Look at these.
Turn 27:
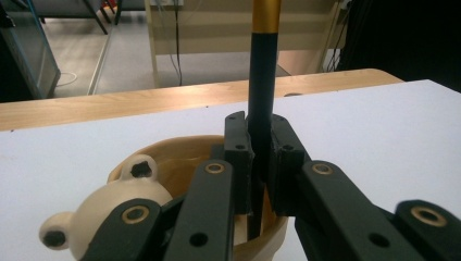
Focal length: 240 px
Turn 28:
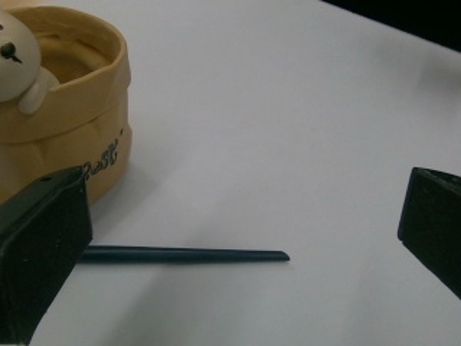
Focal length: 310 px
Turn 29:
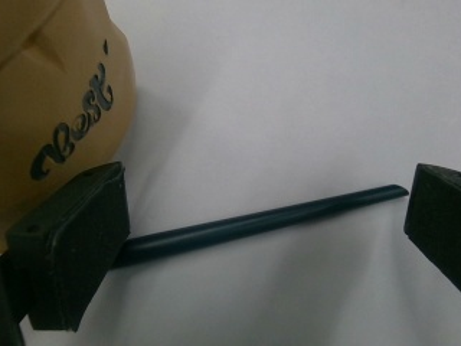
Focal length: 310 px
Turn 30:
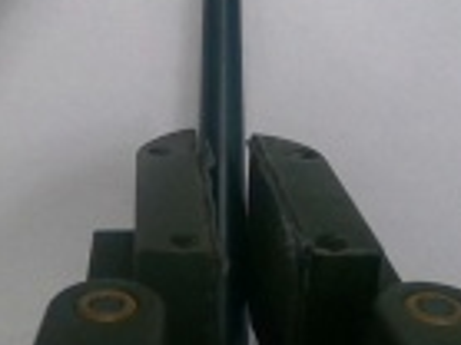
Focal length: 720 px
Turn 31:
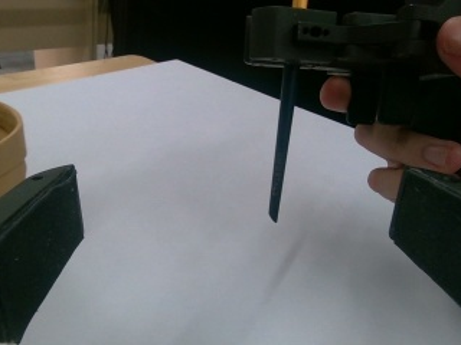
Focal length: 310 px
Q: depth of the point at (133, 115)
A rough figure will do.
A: 36 cm
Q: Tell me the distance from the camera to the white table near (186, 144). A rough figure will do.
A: 34 cm
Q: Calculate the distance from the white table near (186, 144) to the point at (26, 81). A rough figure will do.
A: 27 cm
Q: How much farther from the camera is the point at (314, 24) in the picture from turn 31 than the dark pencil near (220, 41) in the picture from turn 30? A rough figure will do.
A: 3 cm
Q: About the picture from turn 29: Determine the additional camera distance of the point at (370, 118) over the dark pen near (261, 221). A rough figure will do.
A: 2 cm
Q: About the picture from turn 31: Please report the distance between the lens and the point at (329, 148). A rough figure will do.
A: 41 cm
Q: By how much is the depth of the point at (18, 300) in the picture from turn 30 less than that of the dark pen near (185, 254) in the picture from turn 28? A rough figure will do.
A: 5 cm
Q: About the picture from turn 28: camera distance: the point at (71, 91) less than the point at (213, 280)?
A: Yes
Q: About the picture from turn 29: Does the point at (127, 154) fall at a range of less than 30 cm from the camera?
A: Yes
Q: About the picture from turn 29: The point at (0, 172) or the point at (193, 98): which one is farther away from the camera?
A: The point at (193, 98)
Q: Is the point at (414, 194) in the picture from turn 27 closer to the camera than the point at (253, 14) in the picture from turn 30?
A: No
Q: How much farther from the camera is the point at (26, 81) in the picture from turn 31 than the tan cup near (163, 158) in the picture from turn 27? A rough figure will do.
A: 29 cm
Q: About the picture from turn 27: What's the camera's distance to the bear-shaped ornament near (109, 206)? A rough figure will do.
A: 6 cm
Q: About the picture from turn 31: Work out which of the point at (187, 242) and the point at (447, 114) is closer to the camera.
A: The point at (447, 114)
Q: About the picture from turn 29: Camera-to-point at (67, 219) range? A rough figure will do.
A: 6 cm
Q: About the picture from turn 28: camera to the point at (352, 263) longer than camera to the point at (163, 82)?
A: No
